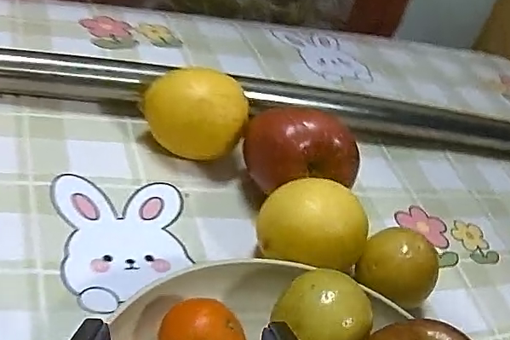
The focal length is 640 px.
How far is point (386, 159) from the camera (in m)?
0.45
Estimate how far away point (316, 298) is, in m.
0.27
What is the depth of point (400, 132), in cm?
46.3
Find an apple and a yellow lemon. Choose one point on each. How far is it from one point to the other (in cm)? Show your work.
Apple: pixel (289, 141), depth ≈ 34.5 cm
Yellow lemon: pixel (195, 111), depth ≈ 35.8 cm
Difference across the image ≈ 5.4 cm
Depth difference = 35.8 - 34.5 = 1.3 cm
Distance = √(difference across the image² + depth difference²) = √(5.4² + 1.3²) = 5.6 cm
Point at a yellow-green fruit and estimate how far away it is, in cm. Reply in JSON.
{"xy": [398, 264], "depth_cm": 31.1}
